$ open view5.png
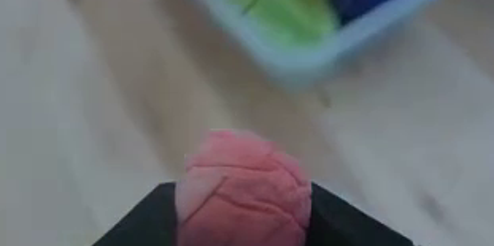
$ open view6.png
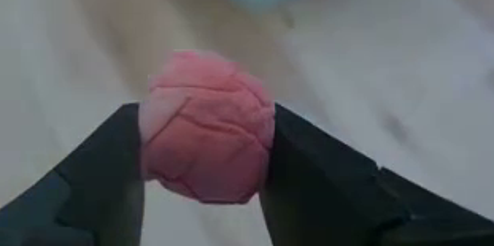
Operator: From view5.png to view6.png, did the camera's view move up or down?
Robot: down
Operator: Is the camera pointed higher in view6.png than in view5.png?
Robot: no
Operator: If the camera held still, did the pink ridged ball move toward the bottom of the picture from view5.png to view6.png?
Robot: no
